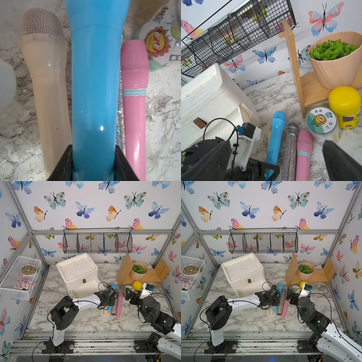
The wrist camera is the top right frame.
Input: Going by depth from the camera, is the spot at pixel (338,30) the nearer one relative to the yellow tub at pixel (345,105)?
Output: No
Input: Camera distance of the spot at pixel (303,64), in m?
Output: 0.638 metres
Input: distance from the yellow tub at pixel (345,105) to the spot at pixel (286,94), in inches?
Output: 11.9 inches
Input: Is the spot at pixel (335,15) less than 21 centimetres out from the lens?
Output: No
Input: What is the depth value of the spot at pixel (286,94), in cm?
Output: 53.6 centimetres
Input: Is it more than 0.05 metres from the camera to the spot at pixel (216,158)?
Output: Yes
